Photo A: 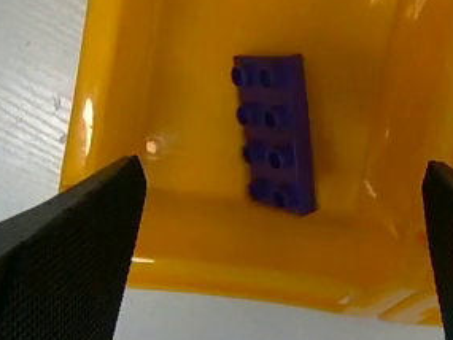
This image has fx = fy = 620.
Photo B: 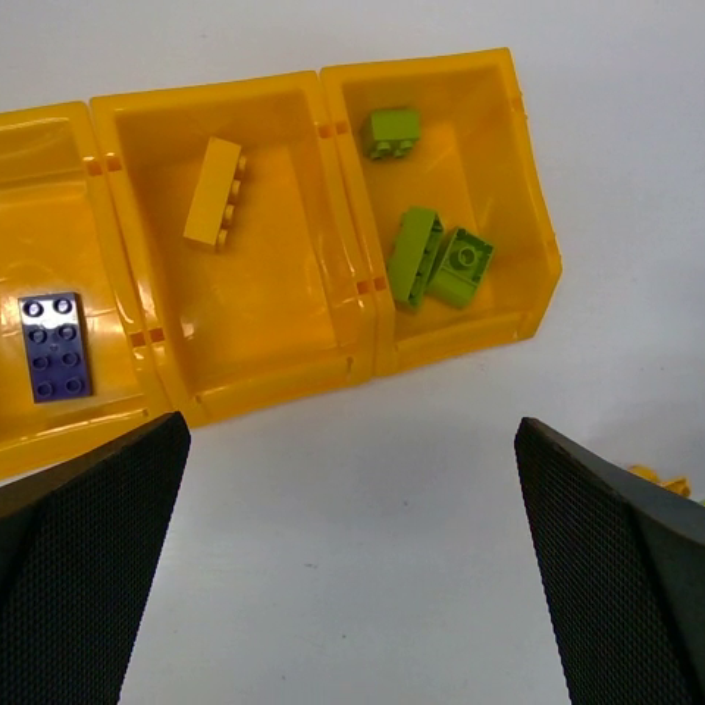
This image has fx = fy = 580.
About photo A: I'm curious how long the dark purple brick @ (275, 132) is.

6.2 cm

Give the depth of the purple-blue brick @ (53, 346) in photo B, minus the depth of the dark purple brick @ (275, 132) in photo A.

9.1 cm

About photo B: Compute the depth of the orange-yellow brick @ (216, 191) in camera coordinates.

34.1 cm

